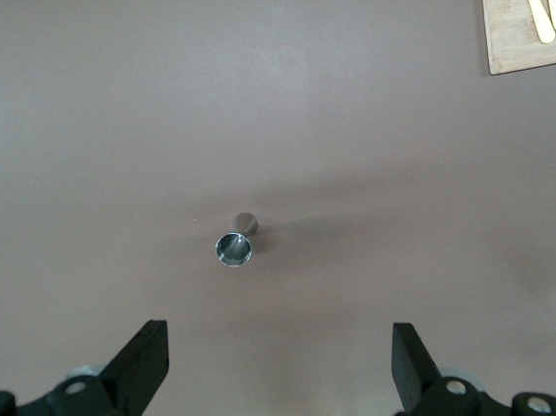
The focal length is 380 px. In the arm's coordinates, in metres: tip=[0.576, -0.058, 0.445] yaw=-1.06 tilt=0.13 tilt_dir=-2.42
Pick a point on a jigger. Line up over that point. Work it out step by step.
Jigger: pixel (234, 249)
Going straight down, the gripper lands at: (292, 162)
Offset right in the image ≈ -0.082 m
Offset up in the image ≈ -0.104 m
Image right, in the arm's axes = (cos(yaw), sin(yaw)) = (cos(-1.06), sin(-1.06)) = (0.489, -0.872)
Image up, in the arm's axes = (-sin(yaw), cos(yaw)) = (0.872, 0.489)
Move = offset right · image right + offset up · image up = -0.082 · (0.489, -0.872) + (-0.104) · (0.872, 0.489) = (-0.131, 0.021) m
Goal = tip + move = (0.576, -0.058) + (-0.131, 0.021) = (0.445, -0.037) m
Distance to move = √((-0.131)² + 0.021²) = 0.133 m
Lined up already (within 0.02 m)? 0.133 ≥ 0.02, so no
